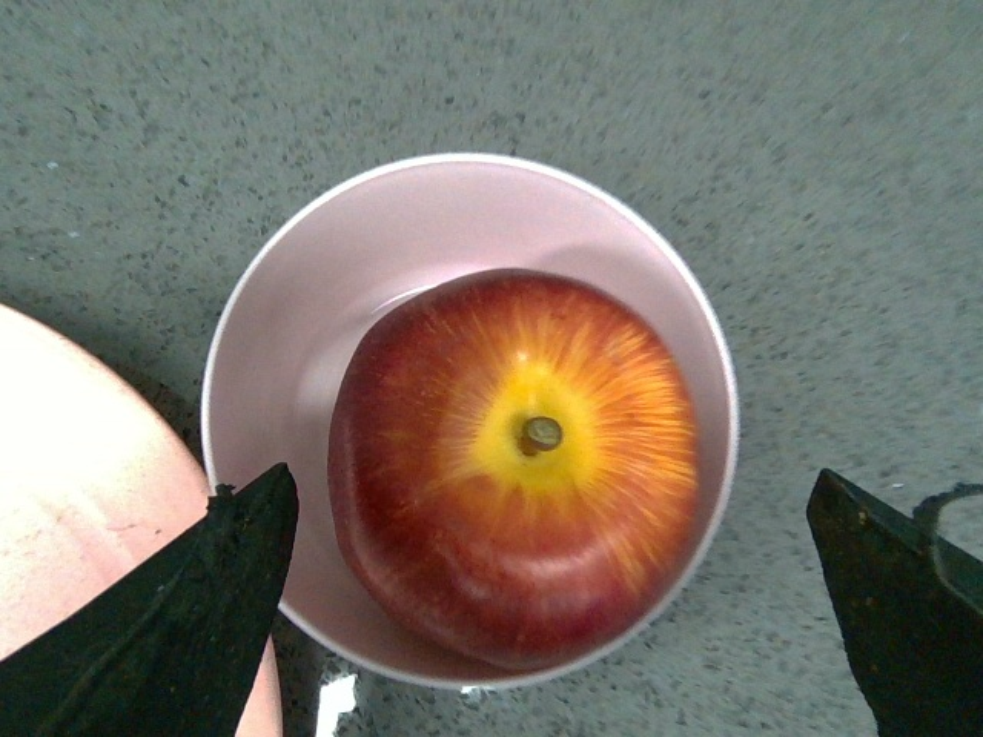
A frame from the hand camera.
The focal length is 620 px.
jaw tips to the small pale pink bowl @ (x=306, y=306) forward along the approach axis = 57 millimetres
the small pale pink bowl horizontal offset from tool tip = left 54 millimetres
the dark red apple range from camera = 103 millimetres
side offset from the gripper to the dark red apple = left 6 millimetres
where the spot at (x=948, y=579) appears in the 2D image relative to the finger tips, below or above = below
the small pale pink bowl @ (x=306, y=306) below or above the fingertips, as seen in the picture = above
